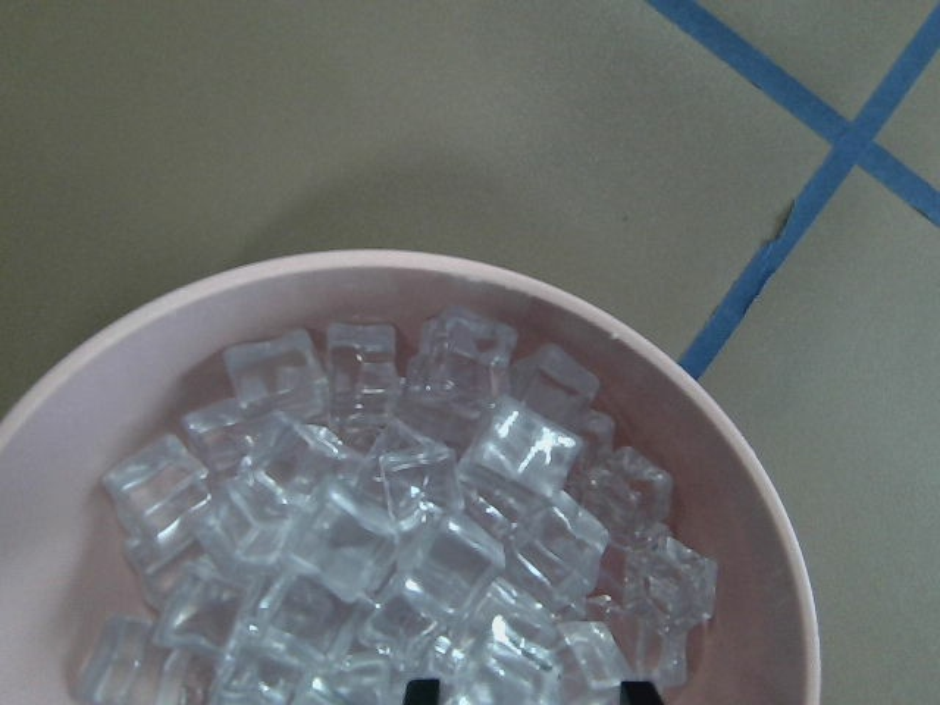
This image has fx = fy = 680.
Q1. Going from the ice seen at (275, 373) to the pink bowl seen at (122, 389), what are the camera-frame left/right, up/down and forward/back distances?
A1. left: 0.029 m, then down: 0.003 m, then back: 0.027 m

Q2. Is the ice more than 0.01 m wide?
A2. yep

